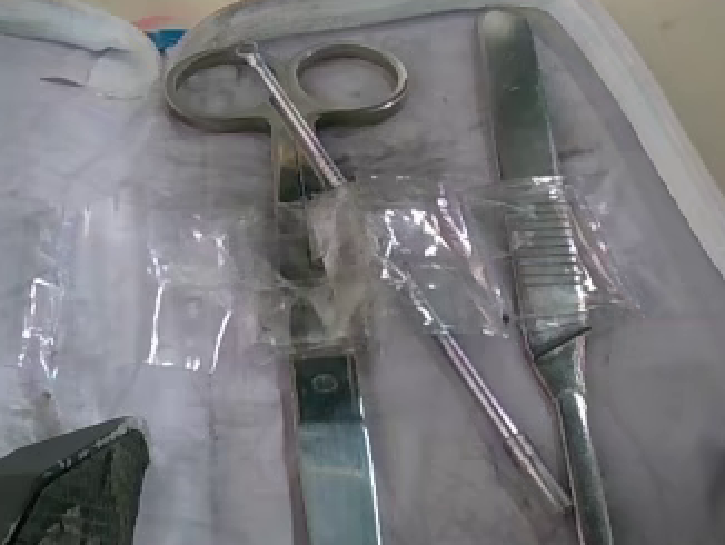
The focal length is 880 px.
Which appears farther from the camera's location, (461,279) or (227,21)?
(227,21)

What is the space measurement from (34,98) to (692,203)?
0.11m

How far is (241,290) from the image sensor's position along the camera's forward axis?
125mm

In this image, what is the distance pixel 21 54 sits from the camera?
0.16m

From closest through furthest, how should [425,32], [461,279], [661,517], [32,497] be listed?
[32,497]
[661,517]
[461,279]
[425,32]

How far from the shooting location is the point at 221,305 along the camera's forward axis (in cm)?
12.3

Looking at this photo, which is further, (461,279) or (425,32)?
(425,32)

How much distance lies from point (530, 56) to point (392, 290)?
0.201 ft

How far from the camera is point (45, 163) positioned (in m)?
0.14

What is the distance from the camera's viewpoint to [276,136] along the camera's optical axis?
0.15 meters

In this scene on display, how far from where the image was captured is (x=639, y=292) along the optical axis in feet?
0.40

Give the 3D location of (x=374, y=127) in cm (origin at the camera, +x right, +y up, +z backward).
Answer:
(0.2, 2.4, -15.2)

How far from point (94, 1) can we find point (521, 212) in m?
0.13

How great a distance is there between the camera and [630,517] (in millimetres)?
97

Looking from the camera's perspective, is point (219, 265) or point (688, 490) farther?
point (219, 265)

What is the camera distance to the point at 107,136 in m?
0.15

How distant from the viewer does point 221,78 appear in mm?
164

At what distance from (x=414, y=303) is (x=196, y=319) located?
30 mm

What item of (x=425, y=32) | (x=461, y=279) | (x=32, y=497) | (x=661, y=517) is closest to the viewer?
(x=32, y=497)

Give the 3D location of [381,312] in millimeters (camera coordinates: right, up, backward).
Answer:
(3, -6, -120)

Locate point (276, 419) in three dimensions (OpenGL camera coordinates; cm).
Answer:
(-1.1, -1.9, -11.0)

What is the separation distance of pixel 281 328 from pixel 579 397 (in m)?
0.04

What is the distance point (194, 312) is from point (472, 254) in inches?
1.60
